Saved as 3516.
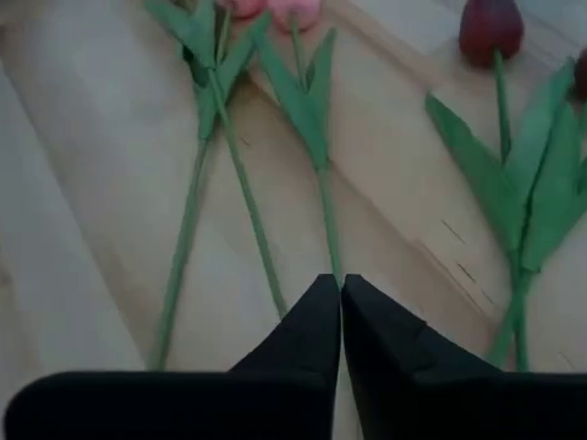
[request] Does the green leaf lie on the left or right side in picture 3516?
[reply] right
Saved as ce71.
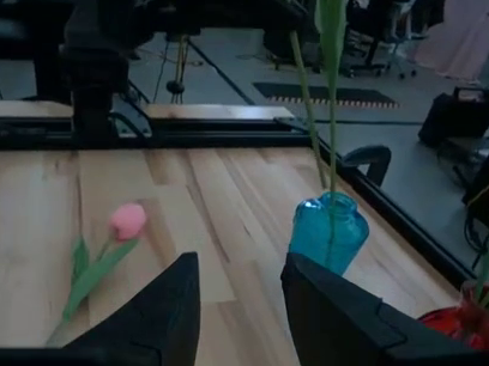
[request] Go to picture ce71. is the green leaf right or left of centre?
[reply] left
